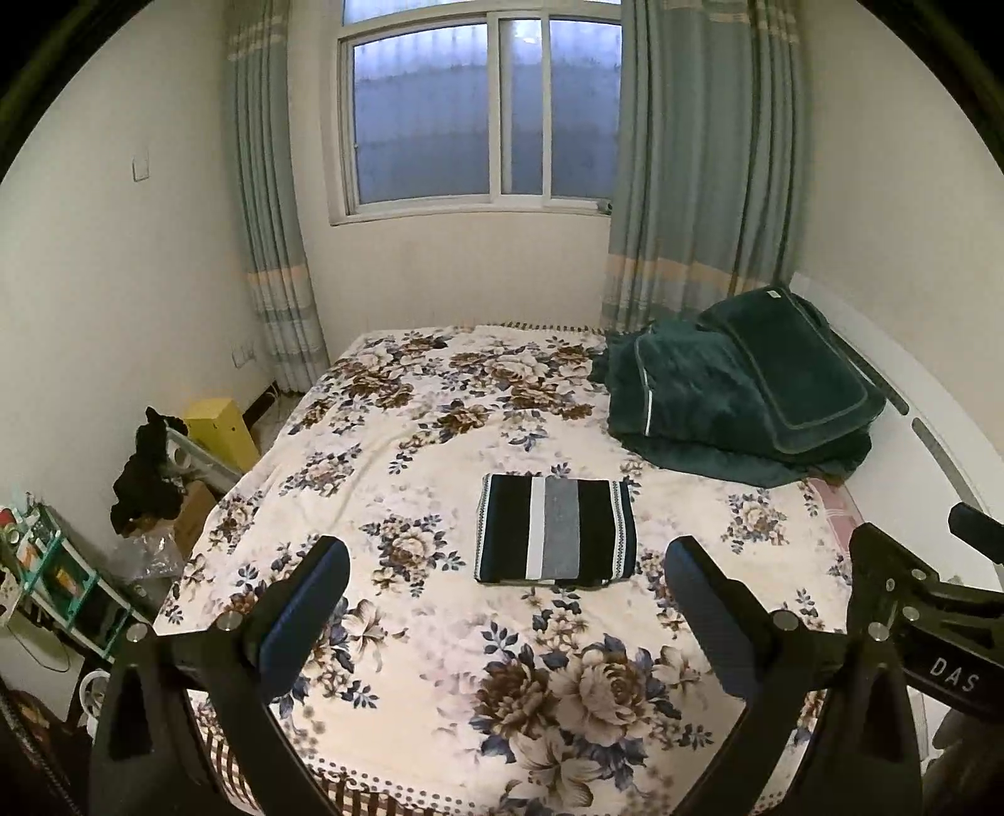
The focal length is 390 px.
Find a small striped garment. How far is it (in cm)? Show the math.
Location: (541, 528)
Edges: (477, 528), (635, 532)
Apparent size = sqrt((635 - 477)^2 + (532 - 528)^2) = 158 px
Real size ≈ 29.9 cm
Distance from the camera = focal length * real size / apparent size = 390 * 29.9 / 158 = 73.8 cm
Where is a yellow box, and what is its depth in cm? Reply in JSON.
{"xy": [214, 423], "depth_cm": 132.1}
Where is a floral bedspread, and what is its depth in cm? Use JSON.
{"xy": [444, 692], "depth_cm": 52.4}
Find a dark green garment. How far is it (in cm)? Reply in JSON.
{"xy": [751, 395], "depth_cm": 87.2}
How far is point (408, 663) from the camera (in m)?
0.563
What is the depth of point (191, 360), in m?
1.375
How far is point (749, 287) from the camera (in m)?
1.372
